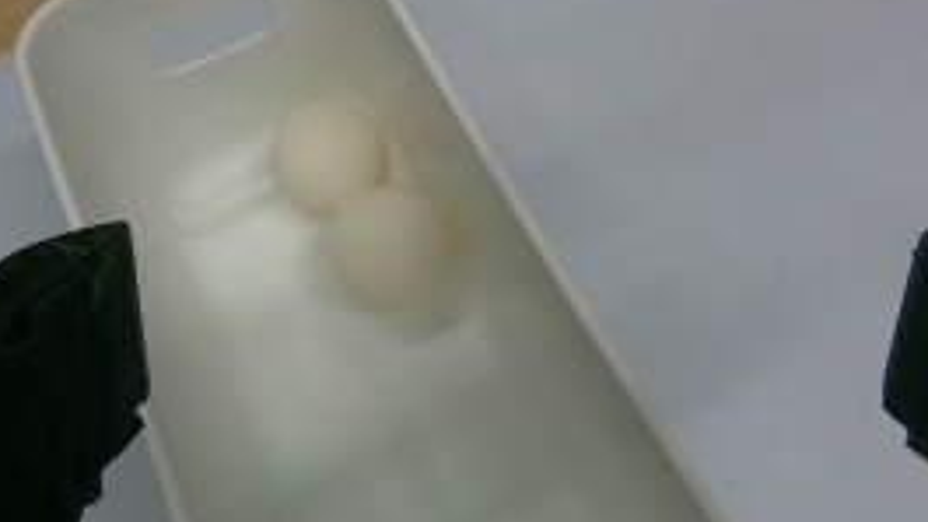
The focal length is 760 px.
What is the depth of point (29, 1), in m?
0.368
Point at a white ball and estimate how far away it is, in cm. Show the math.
Location: (327, 138)
Edges: (281, 183), (371, 123)
Size in pixels = √((371 − 281)² + (183 − 123)²) = 108 px
Physical size ≈ 3.9 cm
Depth = focal length × physical size ÷ size in pixels = 760 × 3.9 ÷ 108 = 27.4 cm
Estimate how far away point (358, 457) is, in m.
0.244
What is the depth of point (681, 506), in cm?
15.9
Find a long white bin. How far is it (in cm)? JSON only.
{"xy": [432, 495], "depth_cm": 23.7}
